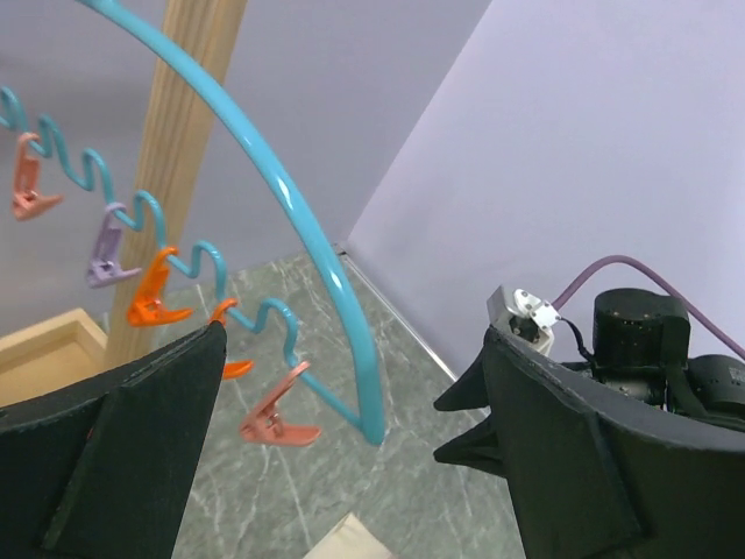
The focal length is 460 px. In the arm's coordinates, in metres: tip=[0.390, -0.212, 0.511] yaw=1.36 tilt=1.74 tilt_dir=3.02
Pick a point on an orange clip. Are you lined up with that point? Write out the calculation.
Orange clip: pixel (262, 427)
Spot straight below the gripper: below the picture
Offset right in the picture ≈ 0.000 m
Offset up in the picture ≈ 0.032 m
Picture right, in the arm's axes = (cos(yaw), sin(yaw)) = (cos(1.36), sin(1.36)) = (0.209, 0.978)
Picture up, in the arm's axes = (-sin(yaw), cos(yaw)) = (-0.978, 0.209)
Move = offset right × picture right + offset up × picture up = 0.000 × (0.209, 0.978) + 0.032 × (-0.978, 0.209) = (-0.031, 0.007) m
Goal = tip + move = (0.390, -0.212) + (-0.031, 0.007) = (0.359, -0.205) m
Length of the move = √((-0.031)² + 0.007²) = 0.032 m
Lined up (within 0.02 m)? 0.032 ≥ 0.02, so no
